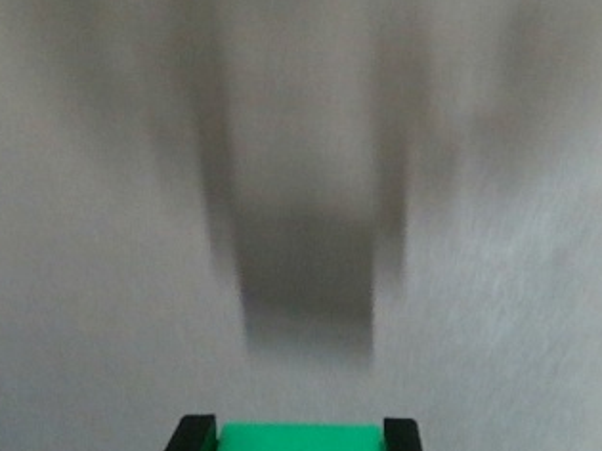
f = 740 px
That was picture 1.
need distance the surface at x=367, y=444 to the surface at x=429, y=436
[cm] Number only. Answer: 6.9
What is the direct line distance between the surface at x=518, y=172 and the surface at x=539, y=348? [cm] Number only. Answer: 4.9
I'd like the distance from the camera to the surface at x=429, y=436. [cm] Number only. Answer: 20.7
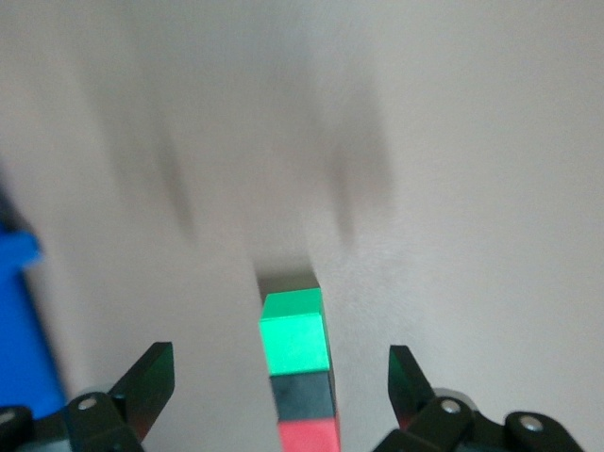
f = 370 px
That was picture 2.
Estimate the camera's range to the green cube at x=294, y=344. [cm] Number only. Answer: 16.8
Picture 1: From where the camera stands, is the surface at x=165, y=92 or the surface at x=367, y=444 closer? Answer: surface at x=367, y=444
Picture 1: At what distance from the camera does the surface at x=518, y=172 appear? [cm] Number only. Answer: 17.0
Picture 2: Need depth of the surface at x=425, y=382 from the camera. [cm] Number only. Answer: 12.0
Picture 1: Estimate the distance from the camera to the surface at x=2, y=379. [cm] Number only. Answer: 22.2
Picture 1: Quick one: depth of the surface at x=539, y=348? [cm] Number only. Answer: 18.8
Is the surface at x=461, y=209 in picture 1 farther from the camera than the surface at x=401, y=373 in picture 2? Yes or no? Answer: Yes.
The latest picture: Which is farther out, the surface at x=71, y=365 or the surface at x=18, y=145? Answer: surface at x=71, y=365
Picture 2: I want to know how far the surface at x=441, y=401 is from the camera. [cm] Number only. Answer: 10.8
